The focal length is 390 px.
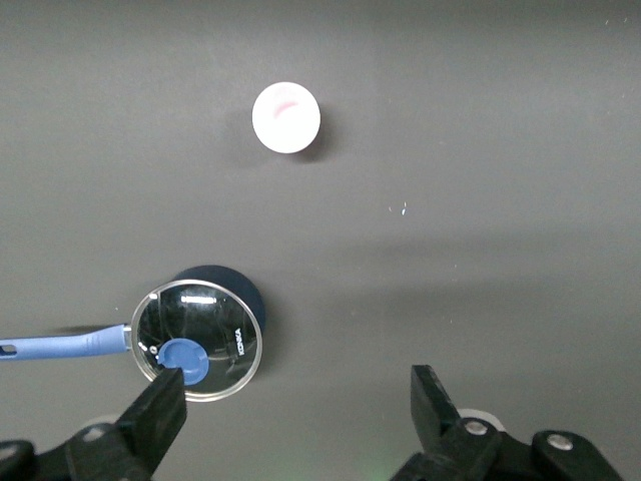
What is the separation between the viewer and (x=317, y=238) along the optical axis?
552 mm

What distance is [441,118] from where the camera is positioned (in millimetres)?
511

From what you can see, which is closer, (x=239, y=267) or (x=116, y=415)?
(x=239, y=267)

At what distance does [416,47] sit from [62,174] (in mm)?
505

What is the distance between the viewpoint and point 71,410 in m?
0.616

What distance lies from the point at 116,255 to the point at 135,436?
1.668 feet

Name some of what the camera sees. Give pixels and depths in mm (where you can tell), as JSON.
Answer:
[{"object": "dark pot", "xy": [248, 292], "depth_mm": 537}, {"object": "blue handle", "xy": [60, 346], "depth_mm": 523}, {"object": "blue knob", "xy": [183, 361]}]

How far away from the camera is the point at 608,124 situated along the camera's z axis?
510 millimetres

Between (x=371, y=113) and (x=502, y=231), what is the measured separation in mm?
248

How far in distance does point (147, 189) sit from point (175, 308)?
0.170m

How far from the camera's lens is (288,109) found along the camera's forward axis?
45.9 cm

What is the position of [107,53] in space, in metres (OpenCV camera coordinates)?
(-0.279, -0.246, 0.496)

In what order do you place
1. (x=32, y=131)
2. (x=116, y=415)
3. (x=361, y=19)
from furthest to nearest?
(x=116, y=415)
(x=32, y=131)
(x=361, y=19)

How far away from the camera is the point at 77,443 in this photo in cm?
10.2

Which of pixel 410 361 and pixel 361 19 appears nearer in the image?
pixel 361 19

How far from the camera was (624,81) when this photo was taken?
49.6 cm

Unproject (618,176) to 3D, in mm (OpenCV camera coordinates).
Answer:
(403, -93, 526)

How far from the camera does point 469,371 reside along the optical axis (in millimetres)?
598
